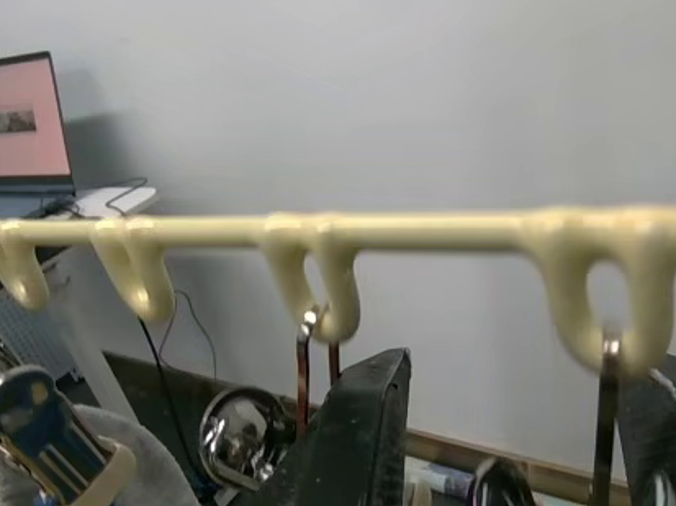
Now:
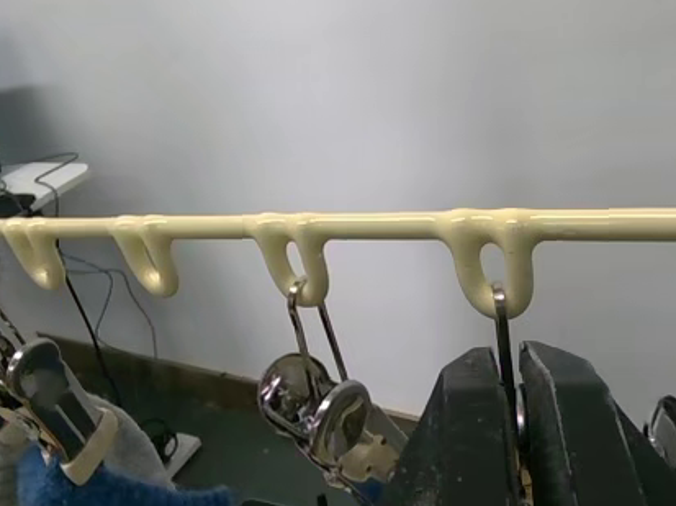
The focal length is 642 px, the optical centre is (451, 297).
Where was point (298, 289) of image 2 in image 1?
moved
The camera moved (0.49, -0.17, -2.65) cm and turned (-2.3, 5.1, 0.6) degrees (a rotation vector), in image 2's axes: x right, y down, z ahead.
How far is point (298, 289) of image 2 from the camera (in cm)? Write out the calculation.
Same point in image 1: it moved, so can't triangulate
Depth ≈ 14.0 cm
